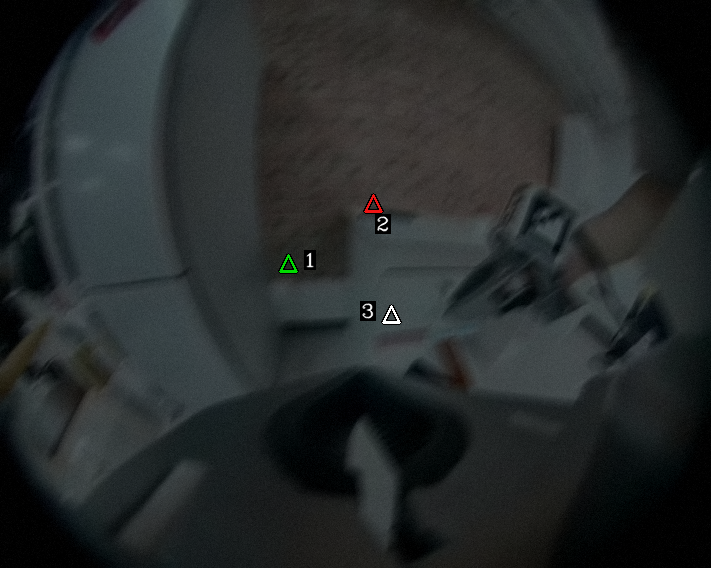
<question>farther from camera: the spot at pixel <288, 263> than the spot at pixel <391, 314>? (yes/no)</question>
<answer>yes</answer>
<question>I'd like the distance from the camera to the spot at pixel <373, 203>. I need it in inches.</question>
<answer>30.5 in</answer>
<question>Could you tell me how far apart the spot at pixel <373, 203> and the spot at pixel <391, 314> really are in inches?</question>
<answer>23.7 in</answer>
